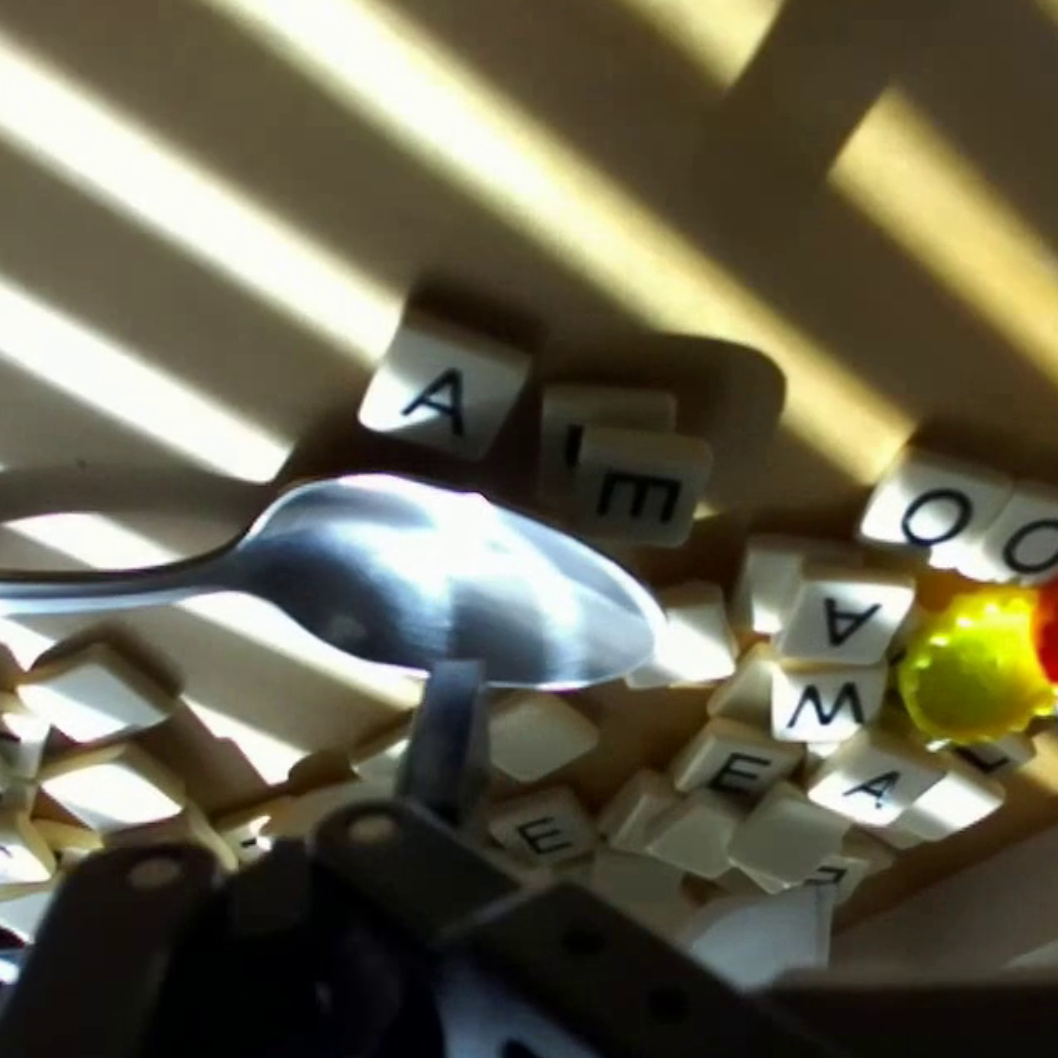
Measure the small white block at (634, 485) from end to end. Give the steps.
True size: about 1.8 cm
Endpoints: (577, 478), (701, 494)
Apparent size = sqrt((701 - 577)^2 + (494 - 478)^2) = 125 px
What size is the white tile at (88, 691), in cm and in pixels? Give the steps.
True size: about 1.9 cm
Endpoints: (49, 661), (139, 730)
Apparent size = sqrt((139 - 49)^2 + (730 - 661)^2) = 113 px
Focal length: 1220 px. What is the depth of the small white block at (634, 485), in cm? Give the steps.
Depth = focal length * true size / apparent size = 1220 * 1.8 / 125 = 17.6 cm
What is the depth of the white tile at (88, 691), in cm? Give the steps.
Depth = focal length * true size / apparent size = 1220 * 1.9 / 113 = 20.5 cm
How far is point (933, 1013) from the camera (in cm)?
9.2
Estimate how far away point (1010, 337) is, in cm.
17.1
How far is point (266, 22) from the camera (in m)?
0.14
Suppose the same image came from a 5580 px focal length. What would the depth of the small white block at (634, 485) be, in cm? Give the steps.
Depth = focal length * true size / apparent size = 5580 * 1.8 / 125 = 80.4 cm
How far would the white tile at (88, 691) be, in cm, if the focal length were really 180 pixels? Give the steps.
Depth = focal length * true size / apparent size = 180 * 1.9 / 113 = 3.0 cm
